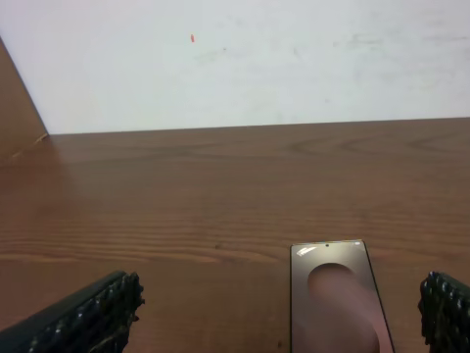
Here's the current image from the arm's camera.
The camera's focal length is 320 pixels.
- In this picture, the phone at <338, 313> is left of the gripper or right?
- Right, I think.
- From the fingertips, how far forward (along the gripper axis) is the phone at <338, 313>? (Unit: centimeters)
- It's 11.9cm.
